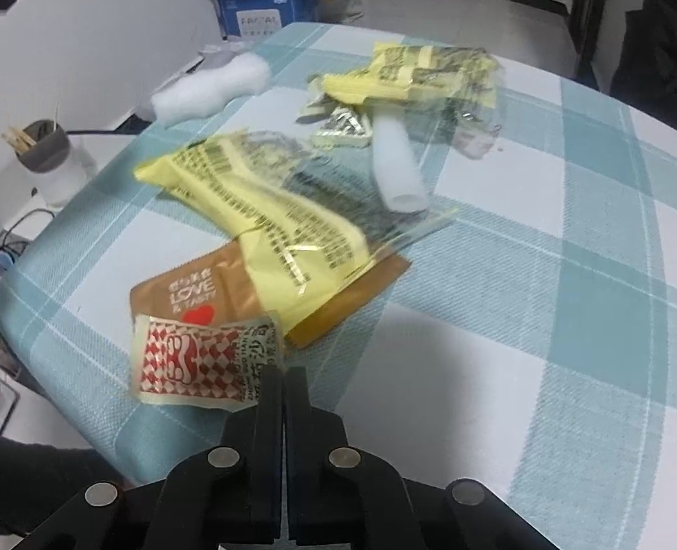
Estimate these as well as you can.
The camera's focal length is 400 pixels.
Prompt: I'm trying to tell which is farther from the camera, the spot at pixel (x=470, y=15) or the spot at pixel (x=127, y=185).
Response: The spot at pixel (x=470, y=15).

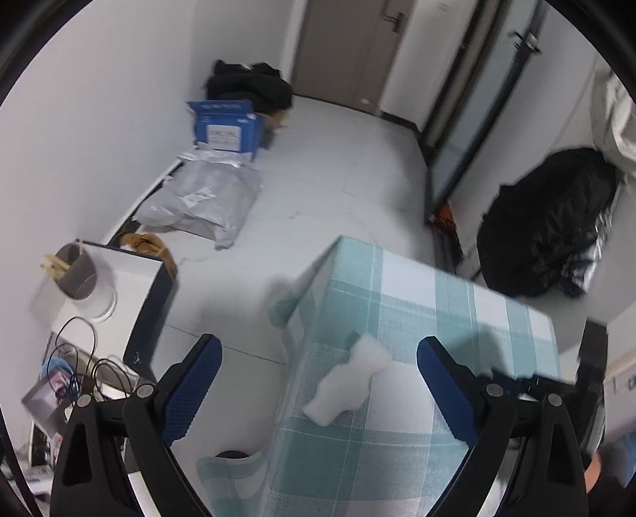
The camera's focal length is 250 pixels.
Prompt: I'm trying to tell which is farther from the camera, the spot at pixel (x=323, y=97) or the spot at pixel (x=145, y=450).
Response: The spot at pixel (x=323, y=97).

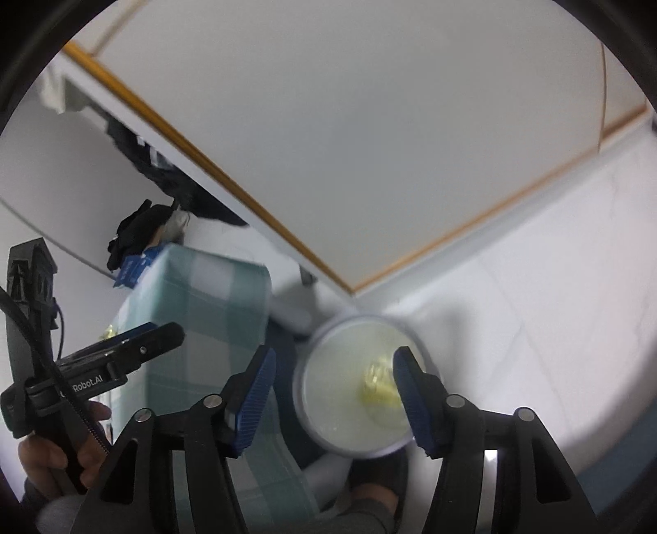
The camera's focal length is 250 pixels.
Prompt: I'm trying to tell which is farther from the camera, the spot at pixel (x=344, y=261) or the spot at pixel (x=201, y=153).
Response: The spot at pixel (x=344, y=261).

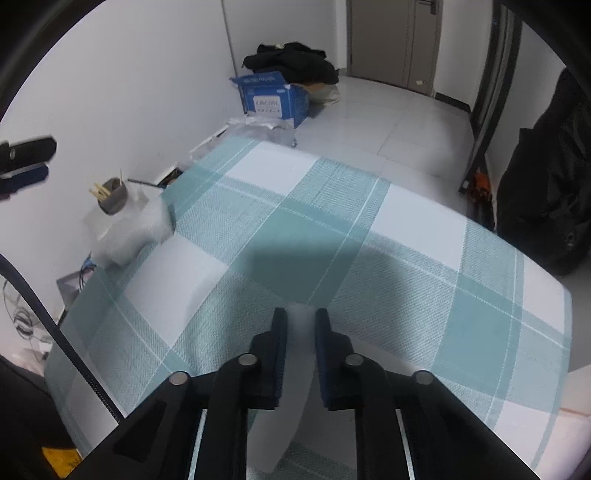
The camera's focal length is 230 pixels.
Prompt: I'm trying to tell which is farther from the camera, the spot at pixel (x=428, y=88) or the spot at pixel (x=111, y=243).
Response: The spot at pixel (x=428, y=88).

